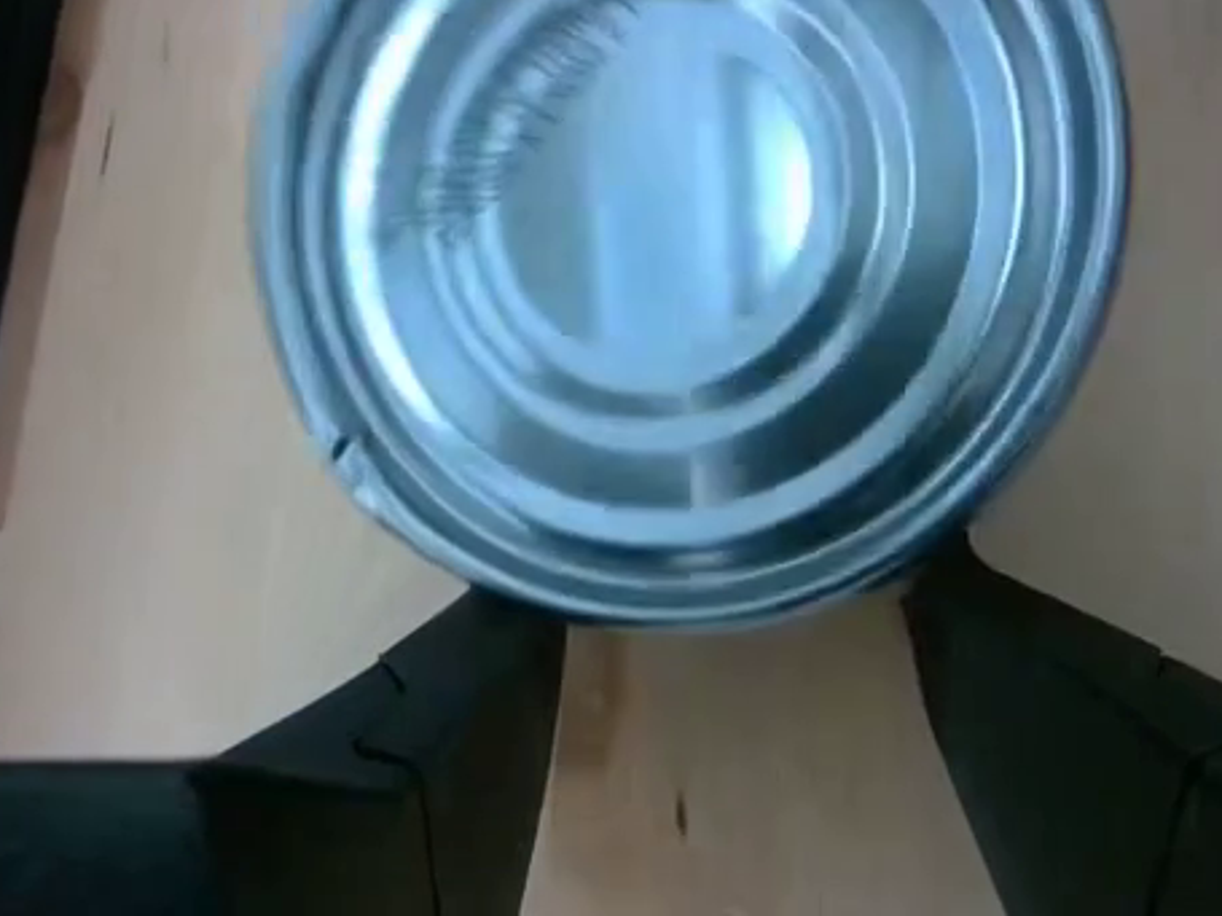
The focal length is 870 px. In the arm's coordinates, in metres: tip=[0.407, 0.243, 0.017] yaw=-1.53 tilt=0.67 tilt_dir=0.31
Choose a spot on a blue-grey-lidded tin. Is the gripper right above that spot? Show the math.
Blue-grey-lidded tin: at (691, 192)
Where the gripper would land: (736, 593)
Gap right in the picture ≈ 0.003 m
Gap up in the picture ≈ 0.029 m
Picture right, in the arm's axes = (cos(yaw), sin(yaw)) = (cos(-1.53), sin(-1.53)) = (0.041, -0.999)
Picture up, in the arm's axes = (-sin(yaw), cos(yaw)) = (0.999, 0.041)
Move = gap right × picture right + gap up × picture up = 0.003 × (0.041, -0.999) + 0.029 × (0.999, 0.041) = (0.029, -0.002) m
Target = tip + move = (0.407, 0.243) + (0.029, -0.002) = (0.436, 0.241) m
Distance to move = √(0.029² + (-0.002)²) = 0.029 m
Lined up (within 0.02 m)? 0.029 ≥ 0.02, so no
